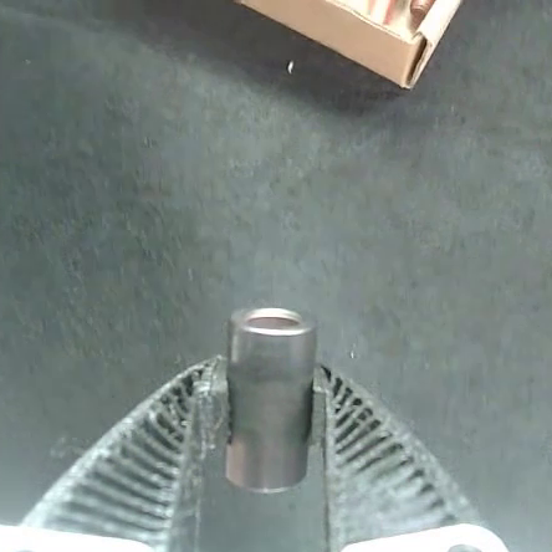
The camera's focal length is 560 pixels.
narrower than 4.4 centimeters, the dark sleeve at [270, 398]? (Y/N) Y
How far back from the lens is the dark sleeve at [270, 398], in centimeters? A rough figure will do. 12 centimeters
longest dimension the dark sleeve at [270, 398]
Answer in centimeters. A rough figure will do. 4 centimeters
